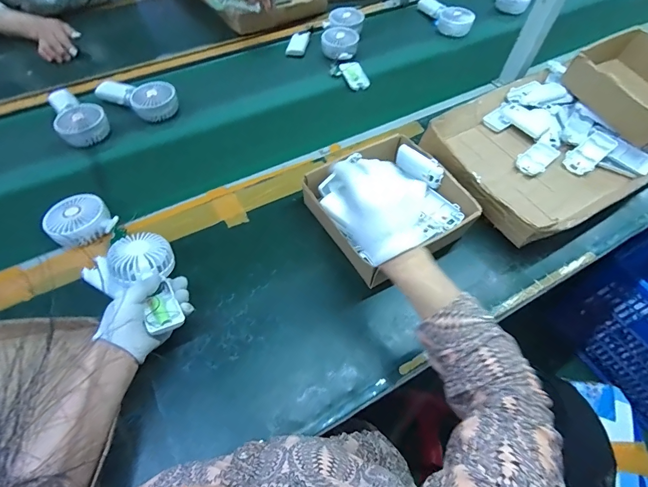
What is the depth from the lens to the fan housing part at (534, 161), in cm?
71.5
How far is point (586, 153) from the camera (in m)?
0.695
